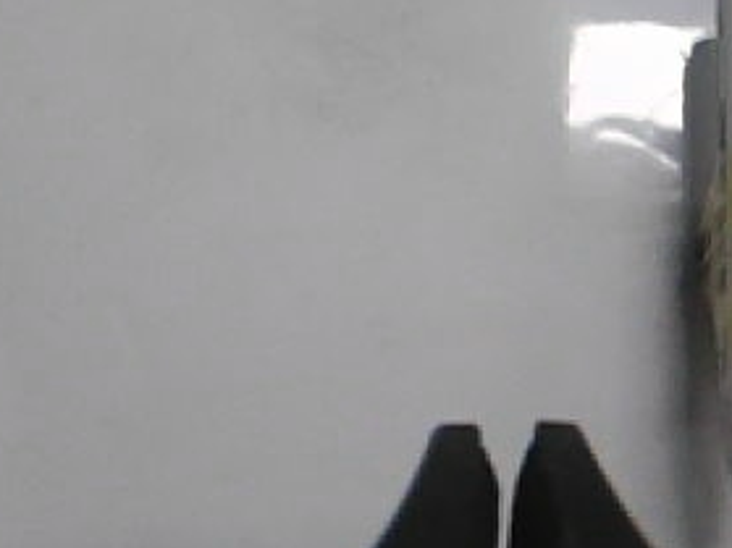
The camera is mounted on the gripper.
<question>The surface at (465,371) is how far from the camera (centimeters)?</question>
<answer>Estimated at 27.2 centimeters.</answer>
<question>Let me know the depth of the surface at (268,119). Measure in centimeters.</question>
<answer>It's about 29.1 centimeters away.</answer>
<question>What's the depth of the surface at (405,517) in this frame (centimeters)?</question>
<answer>Estimated at 9.6 centimeters.</answer>
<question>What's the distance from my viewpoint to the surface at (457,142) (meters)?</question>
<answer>I'd say 0.287 meters.</answer>
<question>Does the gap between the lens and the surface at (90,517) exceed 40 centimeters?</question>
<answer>No</answer>
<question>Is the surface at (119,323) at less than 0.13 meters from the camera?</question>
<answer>No</answer>
